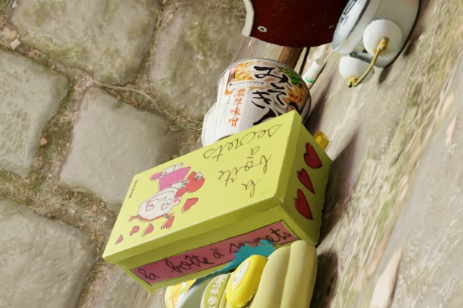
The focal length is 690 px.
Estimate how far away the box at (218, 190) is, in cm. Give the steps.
Opposite edges: (107, 239), (329, 177)
True span ≈ 23.2 cm
Apparent span = sqrt((329 - 107)^2 + (239 - 177)^2) = 230 px
Depth = focal length * true span / apparent span = 690 * 23.2 / 230 = 69.6 cm
